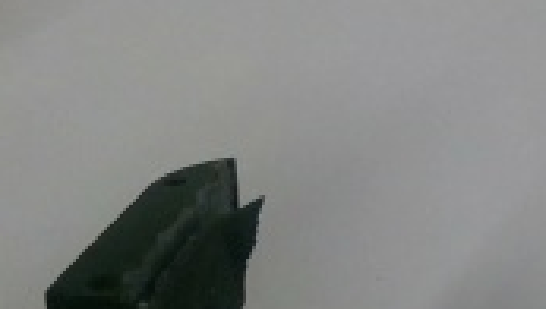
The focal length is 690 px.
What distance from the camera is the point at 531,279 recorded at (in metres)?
0.166

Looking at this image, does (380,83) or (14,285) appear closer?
(14,285)

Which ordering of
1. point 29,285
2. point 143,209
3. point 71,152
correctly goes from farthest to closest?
point 71,152, point 29,285, point 143,209

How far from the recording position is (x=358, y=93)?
7.99 inches

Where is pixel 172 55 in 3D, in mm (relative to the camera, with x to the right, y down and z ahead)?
(-28, -29, 212)

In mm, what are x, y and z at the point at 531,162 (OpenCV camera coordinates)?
(74, 2, 187)

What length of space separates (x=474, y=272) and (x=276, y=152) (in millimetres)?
63

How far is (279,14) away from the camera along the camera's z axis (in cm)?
22.2

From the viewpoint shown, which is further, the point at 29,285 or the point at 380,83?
the point at 380,83

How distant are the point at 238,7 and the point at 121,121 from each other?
0.055m

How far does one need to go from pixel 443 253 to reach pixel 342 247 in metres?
0.026

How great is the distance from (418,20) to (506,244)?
0.084 meters

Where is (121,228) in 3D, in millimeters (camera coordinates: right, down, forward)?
(-17, 9, 85)

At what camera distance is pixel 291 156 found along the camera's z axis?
0.625ft

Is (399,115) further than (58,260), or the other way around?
(399,115)

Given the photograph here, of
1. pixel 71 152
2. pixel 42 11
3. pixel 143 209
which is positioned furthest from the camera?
pixel 42 11

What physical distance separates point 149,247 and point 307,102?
4.99 inches

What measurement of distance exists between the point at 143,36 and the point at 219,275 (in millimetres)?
137

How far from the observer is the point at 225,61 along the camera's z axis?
21.1cm

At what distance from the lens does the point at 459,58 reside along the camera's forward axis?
0.691 ft

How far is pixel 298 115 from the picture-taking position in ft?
0.652

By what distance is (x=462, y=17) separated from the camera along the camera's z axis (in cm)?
22.2

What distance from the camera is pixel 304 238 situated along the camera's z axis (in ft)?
0.576
